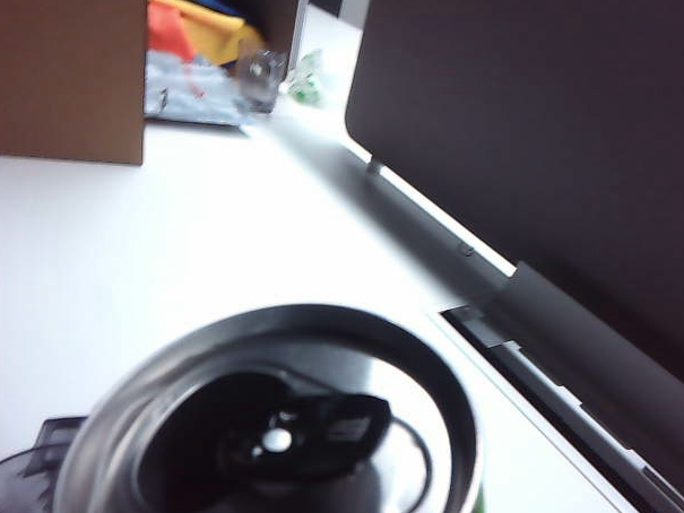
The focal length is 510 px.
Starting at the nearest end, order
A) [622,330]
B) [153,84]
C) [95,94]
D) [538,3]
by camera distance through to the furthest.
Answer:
[622,330] → [538,3] → [95,94] → [153,84]

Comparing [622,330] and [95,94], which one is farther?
[95,94]

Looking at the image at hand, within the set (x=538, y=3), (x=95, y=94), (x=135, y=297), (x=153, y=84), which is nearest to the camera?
(x=135, y=297)

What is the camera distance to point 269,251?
53.3cm

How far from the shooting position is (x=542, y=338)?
509mm

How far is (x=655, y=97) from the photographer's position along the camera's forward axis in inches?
17.00

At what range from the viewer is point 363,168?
30.83 inches

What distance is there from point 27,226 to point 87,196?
0.077 meters

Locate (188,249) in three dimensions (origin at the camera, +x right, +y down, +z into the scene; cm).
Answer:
(-14.9, -0.7, 50.4)

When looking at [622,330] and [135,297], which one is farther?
[622,330]

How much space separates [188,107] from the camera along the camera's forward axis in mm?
735

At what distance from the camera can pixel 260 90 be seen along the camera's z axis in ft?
2.865

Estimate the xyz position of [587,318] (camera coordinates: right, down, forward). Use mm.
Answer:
(227, 57, 473)

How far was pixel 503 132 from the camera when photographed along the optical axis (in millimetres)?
562

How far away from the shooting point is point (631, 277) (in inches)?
18.24

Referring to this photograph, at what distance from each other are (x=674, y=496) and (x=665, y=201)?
0.235 metres

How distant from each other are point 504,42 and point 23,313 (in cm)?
51.7

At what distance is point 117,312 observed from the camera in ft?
1.348

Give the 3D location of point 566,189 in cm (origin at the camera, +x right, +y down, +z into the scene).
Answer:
(22.3, -6.7, 50.7)

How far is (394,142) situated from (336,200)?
12.9cm

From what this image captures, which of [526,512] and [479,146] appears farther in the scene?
[479,146]

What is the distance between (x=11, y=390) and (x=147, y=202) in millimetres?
266

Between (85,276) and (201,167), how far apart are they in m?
0.258
